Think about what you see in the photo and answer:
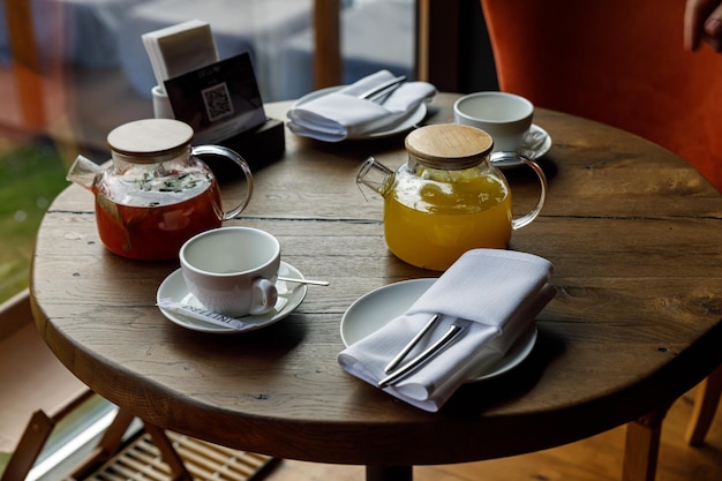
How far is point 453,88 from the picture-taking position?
2.79 meters

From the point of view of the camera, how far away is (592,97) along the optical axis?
209 cm

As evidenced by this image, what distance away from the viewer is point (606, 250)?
1.16m

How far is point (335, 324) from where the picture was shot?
39.8 inches

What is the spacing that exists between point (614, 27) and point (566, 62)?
0.43 feet

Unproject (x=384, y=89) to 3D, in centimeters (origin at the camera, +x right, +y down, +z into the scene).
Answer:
(4, -27, 160)

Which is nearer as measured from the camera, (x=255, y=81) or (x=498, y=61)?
(x=255, y=81)

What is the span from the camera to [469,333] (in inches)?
35.5

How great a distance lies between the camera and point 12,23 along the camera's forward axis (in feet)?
6.64

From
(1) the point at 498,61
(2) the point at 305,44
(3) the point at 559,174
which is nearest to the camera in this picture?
(3) the point at 559,174

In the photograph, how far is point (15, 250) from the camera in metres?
2.21

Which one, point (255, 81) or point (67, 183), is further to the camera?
point (67, 183)

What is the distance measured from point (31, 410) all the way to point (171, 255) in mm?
978

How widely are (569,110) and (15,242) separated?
4.61 ft

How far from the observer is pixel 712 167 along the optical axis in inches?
77.6

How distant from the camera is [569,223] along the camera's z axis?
4.05ft

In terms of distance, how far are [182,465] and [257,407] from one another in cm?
91

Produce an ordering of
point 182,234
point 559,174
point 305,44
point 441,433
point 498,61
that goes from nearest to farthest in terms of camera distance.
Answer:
point 441,433 < point 182,234 < point 559,174 < point 498,61 < point 305,44

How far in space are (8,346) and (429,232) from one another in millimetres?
1348

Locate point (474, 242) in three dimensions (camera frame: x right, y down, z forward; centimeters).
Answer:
(14, 0, 109)

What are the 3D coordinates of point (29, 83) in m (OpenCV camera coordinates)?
(-0.80, -0.38, 2.15)

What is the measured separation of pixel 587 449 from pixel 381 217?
2.98ft

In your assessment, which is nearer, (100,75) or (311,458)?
(311,458)
